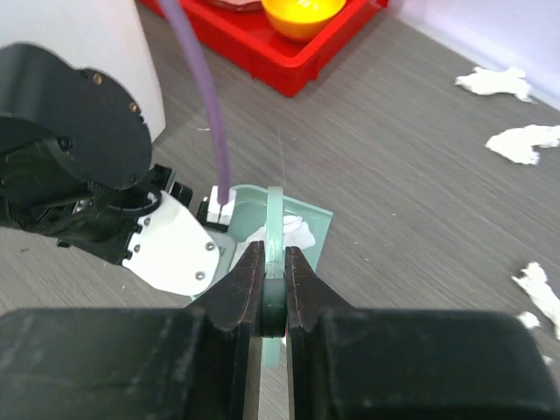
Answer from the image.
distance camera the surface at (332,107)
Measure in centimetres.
45.1 cm
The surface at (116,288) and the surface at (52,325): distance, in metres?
0.375 m
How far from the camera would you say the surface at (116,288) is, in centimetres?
36.7 cm
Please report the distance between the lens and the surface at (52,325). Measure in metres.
0.033 m
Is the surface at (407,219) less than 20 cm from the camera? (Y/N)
N
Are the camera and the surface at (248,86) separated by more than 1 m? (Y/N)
N
